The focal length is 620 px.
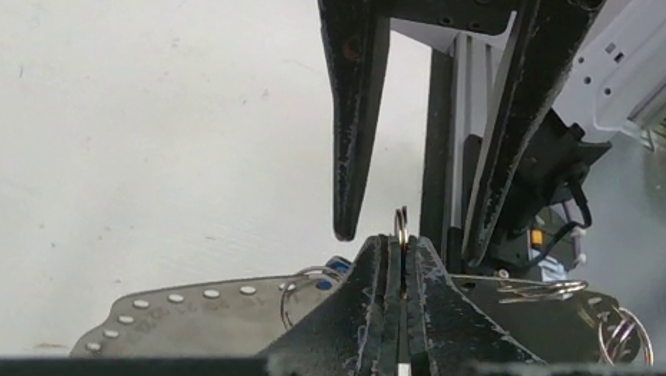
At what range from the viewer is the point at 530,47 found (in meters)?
0.15

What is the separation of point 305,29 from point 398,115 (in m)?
0.14

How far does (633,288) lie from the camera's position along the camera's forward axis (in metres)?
0.61

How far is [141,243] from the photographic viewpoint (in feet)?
1.48

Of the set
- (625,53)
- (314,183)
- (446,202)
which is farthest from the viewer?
(446,202)

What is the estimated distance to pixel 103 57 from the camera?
21.60 inches

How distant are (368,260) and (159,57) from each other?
1.623ft

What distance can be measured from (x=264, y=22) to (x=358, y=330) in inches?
23.93

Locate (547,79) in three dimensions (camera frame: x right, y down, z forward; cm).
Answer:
(5.4, -2.7, 14.9)

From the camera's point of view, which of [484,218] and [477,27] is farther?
[477,27]

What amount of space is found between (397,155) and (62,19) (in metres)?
0.32

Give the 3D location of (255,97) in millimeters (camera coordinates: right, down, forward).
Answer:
(-69, -83, 584)

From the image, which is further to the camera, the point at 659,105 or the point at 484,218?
the point at 659,105

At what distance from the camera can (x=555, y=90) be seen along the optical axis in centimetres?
15.3

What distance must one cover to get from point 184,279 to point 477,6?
318mm

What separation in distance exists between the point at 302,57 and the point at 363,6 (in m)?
0.50

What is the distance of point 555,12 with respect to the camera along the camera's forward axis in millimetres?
142

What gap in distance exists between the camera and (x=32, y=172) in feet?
1.50

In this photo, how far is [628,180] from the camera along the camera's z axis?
732 millimetres

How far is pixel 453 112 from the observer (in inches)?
27.60

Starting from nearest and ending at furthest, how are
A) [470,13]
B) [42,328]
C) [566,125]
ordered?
[470,13] → [42,328] → [566,125]

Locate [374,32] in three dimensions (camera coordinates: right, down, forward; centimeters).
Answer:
(1.1, -3.9, 15.5)

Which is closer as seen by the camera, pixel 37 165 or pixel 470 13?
pixel 470 13
